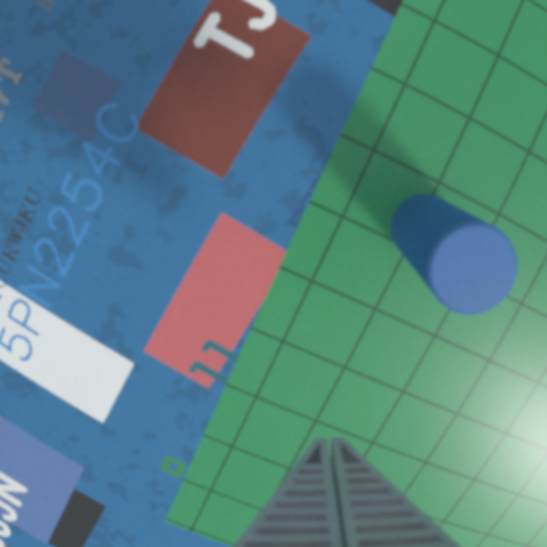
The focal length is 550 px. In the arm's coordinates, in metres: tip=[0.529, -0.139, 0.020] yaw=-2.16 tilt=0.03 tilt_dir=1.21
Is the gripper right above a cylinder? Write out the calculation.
Cylinder: pixel (454, 254)
Where the gripper would land: (320, 340)
Gap right in the picture ≈ 0.032 m
Gap up in the picture ≈ 0.049 m
Picture right, in the arm's axes = (cos(yaw), sin(yaw)) = (cos(-2.16), sin(-2.16)) = (-0.556, -0.831)
Picture up, in the arm's axes = (-sin(yaw), cos(yaw)) = (0.831, -0.556)
Move = gap right × picture right + gap up × picture up = 0.032 × (-0.556, -0.831) + 0.049 × (0.831, -0.556) = (0.023, -0.054) m
Goal = tip + move = (0.529, -0.139) + (0.023, -0.054) = (0.552, -0.193) m
Length of the move = √(0.023² + (-0.054)²) = 0.059 m
Lined up (within 0.02 m)? 0.059 ≥ 0.02, so no
